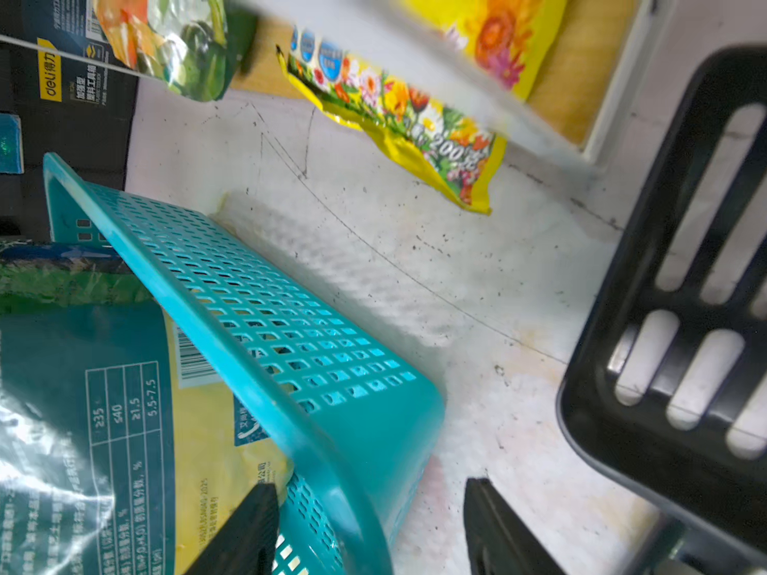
[INFO] required vertical gripper shift to the black slotted scoop, wrist frame: Up 36 mm
[INFO] camera range to the black slotted scoop: 106 mm
[INFO] lateral gap from the fingertips to the black slotted scoop: Right 112 mm
